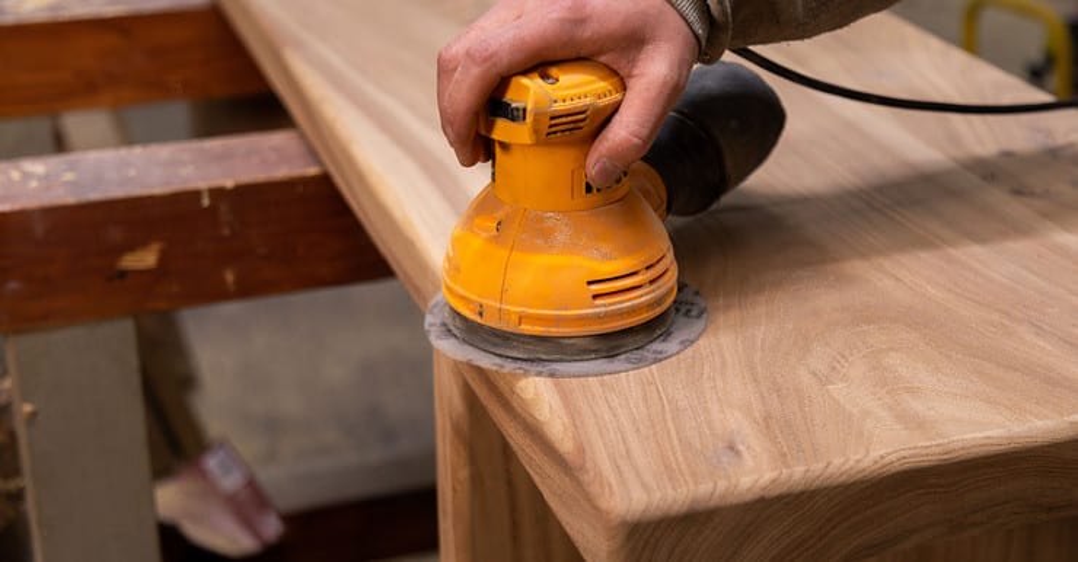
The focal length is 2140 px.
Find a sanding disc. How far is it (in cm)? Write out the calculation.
Location: (622, 361)
Edge pixels: (436, 347), (701, 332)
Apparent span = √((701 − 436)² + (347 − 332)²) = 265 px
Physical span ≈ 12.0 cm
Depth = focal length × physical span ÷ apparent span = 2140 × 12.0 ÷ 265 = 96.9 cm
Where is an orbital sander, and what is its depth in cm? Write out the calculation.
Location: (583, 229)
Edge pixels: (458, 337), (740, 66)
Apparent span = √((740 − 458)² + (337 − 66)²) = 391 px
Physical span ≈ 17.3 cm
Depth = focal length × physical span ÷ apparent span = 2140 × 17.3 ÷ 391 = 94.7 cm
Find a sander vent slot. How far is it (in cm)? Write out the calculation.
Location: (630, 283)
Edge pixels: (592, 297), (670, 264)
Apparent span = √((670 − 592)² + (297 − 264)²) = 85 px
Physical span ≈ 3.8 cm
Depth = focal length × physical span ÷ apparent span = 2140 × 3.8 ÷ 85 = 95.7 cm
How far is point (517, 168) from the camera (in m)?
0.94
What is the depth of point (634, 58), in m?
0.93
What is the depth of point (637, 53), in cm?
92.4
